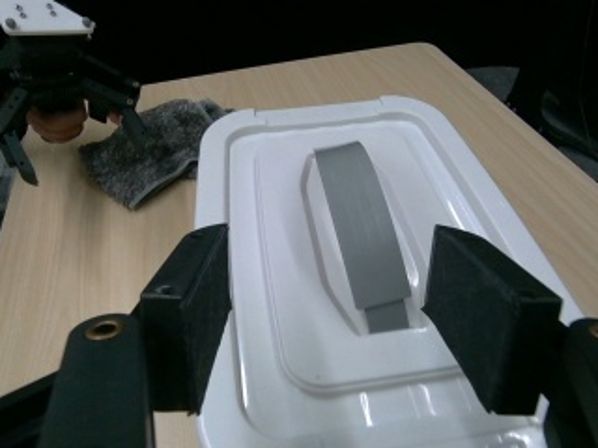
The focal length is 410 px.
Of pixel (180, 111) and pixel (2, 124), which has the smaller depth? pixel (2, 124)
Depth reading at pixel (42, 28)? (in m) 0.309
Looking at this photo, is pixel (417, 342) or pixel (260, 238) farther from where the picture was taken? pixel (260, 238)
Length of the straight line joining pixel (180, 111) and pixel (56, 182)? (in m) 0.158
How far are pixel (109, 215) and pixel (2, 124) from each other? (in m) 0.121
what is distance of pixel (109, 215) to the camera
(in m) 0.404
